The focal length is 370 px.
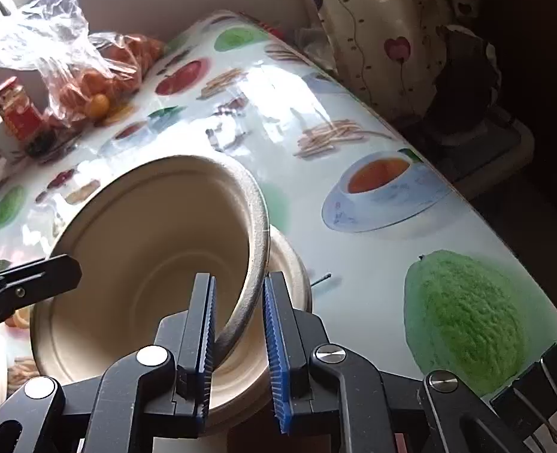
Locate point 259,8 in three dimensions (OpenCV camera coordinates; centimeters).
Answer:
(-3.2, -46.9, 70.0)

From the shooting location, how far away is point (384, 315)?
199mm

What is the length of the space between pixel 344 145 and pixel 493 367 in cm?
20.1

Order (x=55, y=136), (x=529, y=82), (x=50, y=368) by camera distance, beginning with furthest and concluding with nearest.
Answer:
1. (x=529, y=82)
2. (x=55, y=136)
3. (x=50, y=368)

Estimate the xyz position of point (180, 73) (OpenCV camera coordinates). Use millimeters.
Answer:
(-147, -234, 517)

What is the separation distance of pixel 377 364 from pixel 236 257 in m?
0.09

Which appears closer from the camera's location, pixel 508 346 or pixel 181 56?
pixel 508 346

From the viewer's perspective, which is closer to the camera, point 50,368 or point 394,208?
point 50,368

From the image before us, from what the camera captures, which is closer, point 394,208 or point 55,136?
point 394,208

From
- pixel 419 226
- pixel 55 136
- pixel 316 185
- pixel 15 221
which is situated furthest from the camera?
pixel 55 136

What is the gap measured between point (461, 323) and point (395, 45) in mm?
447

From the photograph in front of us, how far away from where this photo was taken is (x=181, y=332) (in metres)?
0.09

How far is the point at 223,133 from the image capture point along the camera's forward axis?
1.204ft

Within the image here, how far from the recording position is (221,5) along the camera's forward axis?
67.2cm

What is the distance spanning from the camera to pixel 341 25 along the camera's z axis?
0.50 meters

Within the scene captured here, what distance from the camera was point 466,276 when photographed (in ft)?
0.64

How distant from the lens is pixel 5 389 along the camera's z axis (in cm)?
23.0

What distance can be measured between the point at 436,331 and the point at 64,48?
63.6 cm

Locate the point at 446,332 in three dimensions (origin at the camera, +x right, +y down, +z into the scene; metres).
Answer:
(0.092, 0.059, 0.181)

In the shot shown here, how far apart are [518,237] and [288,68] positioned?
80.4cm

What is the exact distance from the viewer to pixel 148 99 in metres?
0.49

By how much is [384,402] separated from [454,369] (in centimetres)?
13.0

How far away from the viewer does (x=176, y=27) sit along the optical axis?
2.196 feet
